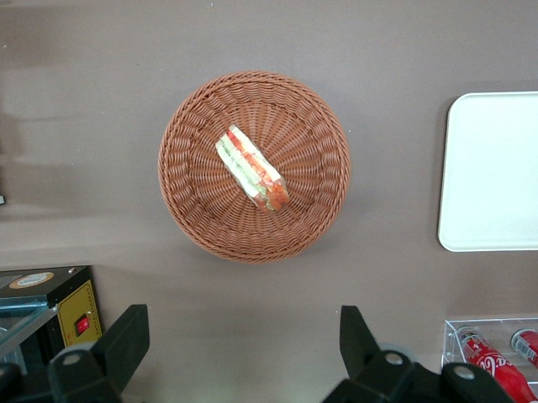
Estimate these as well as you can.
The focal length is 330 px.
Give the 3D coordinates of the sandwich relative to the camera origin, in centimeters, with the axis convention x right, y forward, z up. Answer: (-2.7, 44.5, 5.1)
